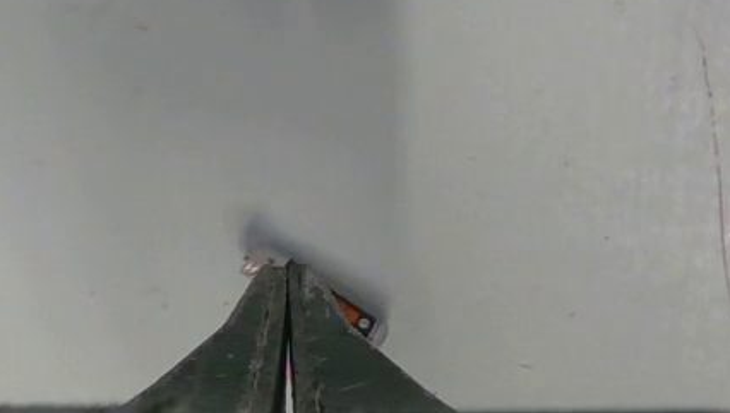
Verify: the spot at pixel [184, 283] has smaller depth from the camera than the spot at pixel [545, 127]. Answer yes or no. no
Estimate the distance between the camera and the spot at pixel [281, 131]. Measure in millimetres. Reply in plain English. Somewhere near 190 mm.
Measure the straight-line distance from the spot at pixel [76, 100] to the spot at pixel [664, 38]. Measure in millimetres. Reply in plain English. They're about 148 mm apart.
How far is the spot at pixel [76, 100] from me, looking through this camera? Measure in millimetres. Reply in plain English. It's about 196 mm away.
